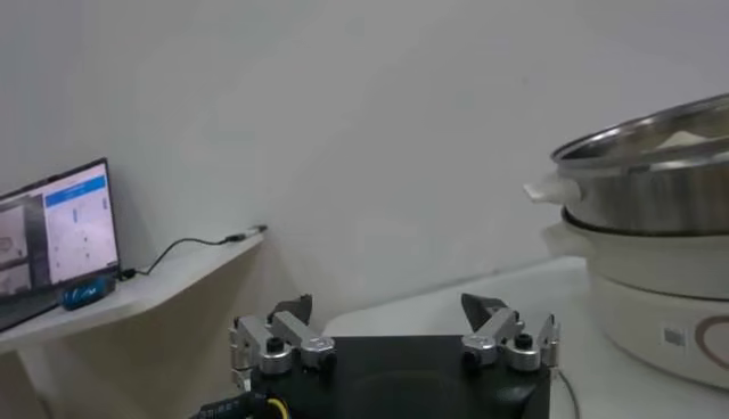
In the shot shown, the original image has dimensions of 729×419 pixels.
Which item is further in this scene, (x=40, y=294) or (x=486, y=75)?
(x=40, y=294)

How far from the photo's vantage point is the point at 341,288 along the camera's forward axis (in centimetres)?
76.4

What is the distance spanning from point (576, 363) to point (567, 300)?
0.146 meters

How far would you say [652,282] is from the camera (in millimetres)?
326

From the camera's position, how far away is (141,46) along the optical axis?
0.734m

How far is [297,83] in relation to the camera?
27.59 inches

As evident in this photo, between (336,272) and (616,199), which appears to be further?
(336,272)

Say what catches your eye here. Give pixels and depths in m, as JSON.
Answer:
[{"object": "laptop", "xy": [56, 232], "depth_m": 0.781}, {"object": "steamer", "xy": [649, 172], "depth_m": 0.296}]

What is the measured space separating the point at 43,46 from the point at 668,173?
1068mm

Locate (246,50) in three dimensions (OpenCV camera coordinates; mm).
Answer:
(-230, -307, 704)

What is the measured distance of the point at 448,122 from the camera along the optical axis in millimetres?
671

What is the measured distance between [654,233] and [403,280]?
478 mm

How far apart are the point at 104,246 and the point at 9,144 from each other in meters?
0.349

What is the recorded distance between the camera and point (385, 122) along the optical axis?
68.8 centimetres

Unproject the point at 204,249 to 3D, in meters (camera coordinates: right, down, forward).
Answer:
(-0.322, 0.073, 0.734)

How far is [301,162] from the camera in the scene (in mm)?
727

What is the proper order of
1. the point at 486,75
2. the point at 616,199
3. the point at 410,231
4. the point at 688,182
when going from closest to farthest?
the point at 688,182, the point at 616,199, the point at 486,75, the point at 410,231

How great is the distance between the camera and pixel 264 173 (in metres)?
0.744
